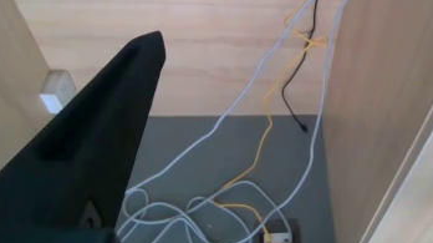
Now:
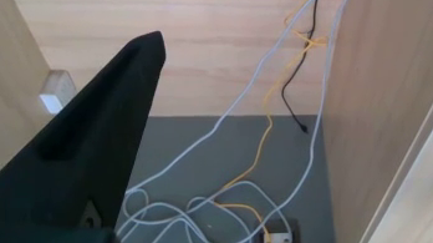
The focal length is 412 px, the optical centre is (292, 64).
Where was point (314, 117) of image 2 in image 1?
[314, 117]
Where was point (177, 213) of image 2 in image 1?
[177, 213]
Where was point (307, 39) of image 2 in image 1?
[308, 39]
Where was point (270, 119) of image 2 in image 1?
[270, 118]
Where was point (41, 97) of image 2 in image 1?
[41, 97]
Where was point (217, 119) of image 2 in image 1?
[216, 118]
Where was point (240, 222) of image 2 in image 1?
[240, 222]
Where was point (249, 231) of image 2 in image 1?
[249, 231]
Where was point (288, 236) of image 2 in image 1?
[287, 236]
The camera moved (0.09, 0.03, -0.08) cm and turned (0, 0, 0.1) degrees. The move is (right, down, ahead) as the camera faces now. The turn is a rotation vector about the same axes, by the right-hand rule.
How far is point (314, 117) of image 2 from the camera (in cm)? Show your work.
Same point in image 1: (314, 117)
Lens distortion: small
Without the rotation = (314, 117) rotated by (0, 0, -0.1) degrees = (314, 117)
Parallax in x = 314 - 314 = 0 px, too small to triangulate
Estimated depth ≈ 128.9 cm
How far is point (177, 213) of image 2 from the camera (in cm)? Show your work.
Same point in image 1: (177, 213)
Lens distortion: small
Without the rotation = (177, 213) rotated by (0, 0, -0.1) degrees = (177, 213)
Parallax in x = 177 - 177 = 0 px, too small to triangulate
Estimated depth ≈ 110.2 cm
